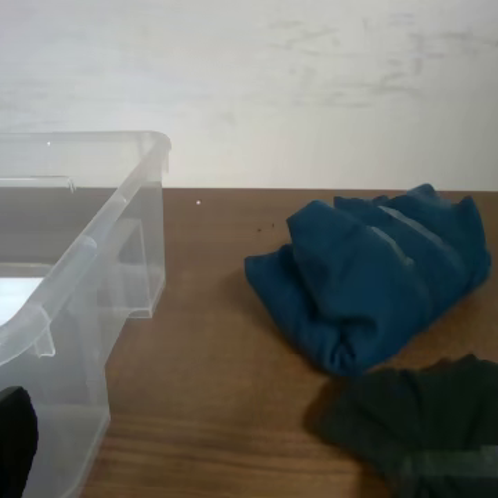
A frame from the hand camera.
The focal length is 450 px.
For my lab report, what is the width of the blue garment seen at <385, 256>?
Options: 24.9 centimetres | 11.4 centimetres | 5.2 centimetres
11.4 centimetres
